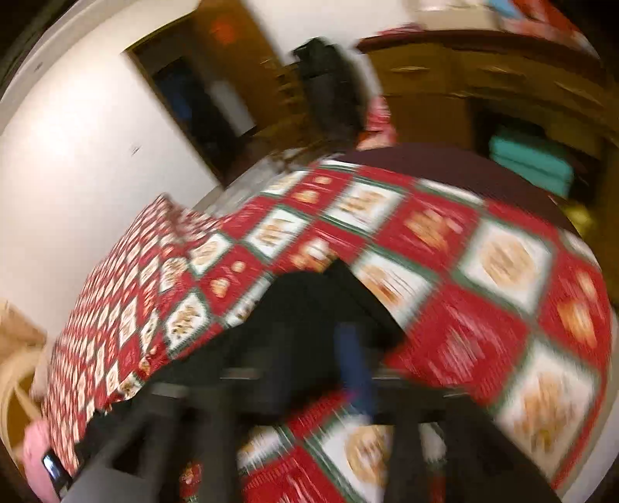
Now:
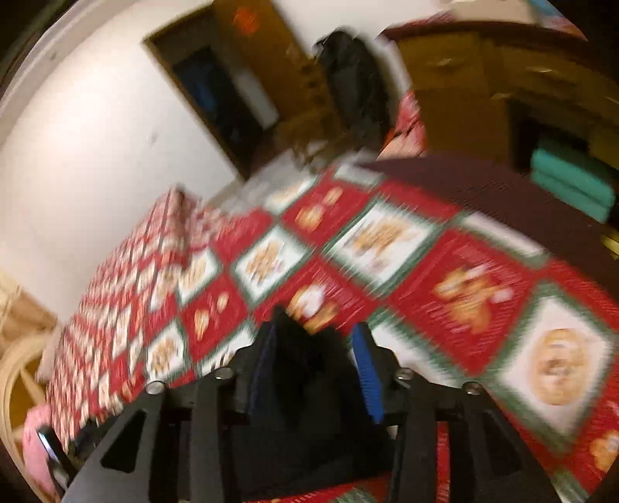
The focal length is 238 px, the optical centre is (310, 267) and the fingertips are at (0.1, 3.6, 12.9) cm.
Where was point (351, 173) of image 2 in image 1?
[336, 163]
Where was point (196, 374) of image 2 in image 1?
[222, 326]
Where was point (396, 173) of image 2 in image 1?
[371, 160]
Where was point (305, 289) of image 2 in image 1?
[311, 243]
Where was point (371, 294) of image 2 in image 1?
[363, 238]
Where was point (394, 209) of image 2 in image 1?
[373, 182]
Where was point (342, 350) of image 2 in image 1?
[348, 270]
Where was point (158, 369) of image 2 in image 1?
[180, 332]
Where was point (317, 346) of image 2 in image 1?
[329, 276]
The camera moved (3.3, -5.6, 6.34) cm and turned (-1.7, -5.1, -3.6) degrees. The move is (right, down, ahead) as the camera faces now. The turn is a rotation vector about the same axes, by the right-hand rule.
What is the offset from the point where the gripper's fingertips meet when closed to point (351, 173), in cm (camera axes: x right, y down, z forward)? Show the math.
In image 1: (336, 163)
Lens distortion: too large to triangulate
Estimated depth ≈ 28.7 cm
Right of the camera ≈ 5.2 cm
Down from the camera ≈ -12.2 cm
Offset = (right, down, depth) - fingertips = (5.2, -12.2, 28.7) - (0.1, 3.6, 12.9) = (5.1, -15.8, 15.8) cm
Between the fingers? no
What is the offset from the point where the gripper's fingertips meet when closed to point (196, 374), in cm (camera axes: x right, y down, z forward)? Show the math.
In image 1: (222, 326)
Lens distortion: too large to triangulate
Estimated depth ≈ 20.7 cm
Right of the camera ≈ -11.8 cm
Down from the camera ≈ 11.0 cm
Offset = (right, down, depth) - fingertips = (-11.8, 11.0, 20.7) - (0.1, 3.6, 12.9) = (-11.9, 7.4, 7.8) cm
Between the fingers? no
